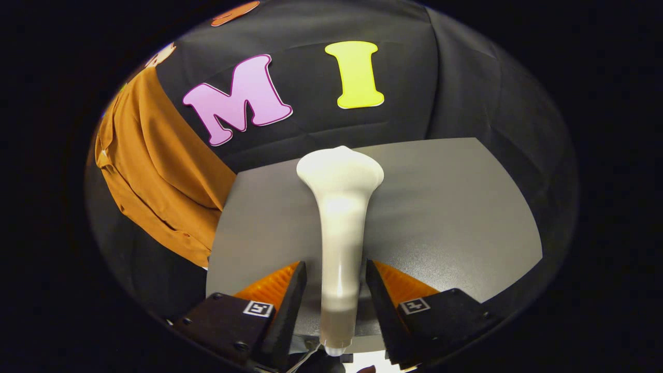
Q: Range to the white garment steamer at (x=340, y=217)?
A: about 16.3 cm
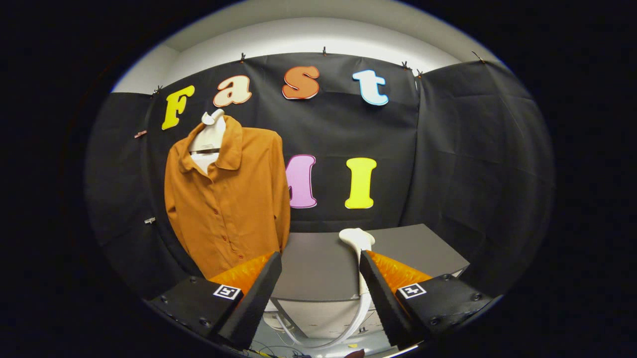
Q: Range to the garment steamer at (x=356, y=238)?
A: about 42.7 cm
